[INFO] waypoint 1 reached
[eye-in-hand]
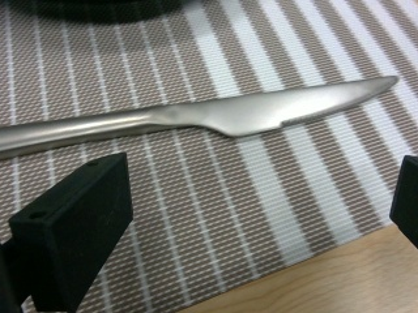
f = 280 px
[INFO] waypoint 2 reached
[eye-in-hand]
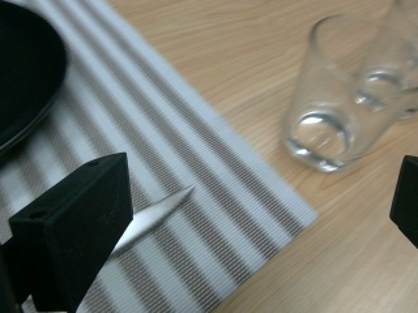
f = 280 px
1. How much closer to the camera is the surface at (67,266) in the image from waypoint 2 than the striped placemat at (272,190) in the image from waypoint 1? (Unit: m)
0.051 m
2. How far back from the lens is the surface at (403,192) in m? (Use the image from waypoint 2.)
approx. 0.083 m
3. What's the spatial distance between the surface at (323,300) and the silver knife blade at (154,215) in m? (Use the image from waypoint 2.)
approx. 0.110 m
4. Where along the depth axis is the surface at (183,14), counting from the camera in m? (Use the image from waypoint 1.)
approx. 0.160 m
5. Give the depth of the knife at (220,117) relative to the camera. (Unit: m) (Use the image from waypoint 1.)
approx. 0.126 m
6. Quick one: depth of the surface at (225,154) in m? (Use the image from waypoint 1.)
approx. 0.124 m
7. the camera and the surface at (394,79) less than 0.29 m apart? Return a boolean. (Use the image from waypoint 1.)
true
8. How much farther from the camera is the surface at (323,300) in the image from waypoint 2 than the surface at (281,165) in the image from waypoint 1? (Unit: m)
0.033 m
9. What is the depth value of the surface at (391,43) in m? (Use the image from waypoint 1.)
approx. 0.156 m
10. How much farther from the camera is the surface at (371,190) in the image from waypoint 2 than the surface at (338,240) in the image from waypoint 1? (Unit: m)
0.090 m
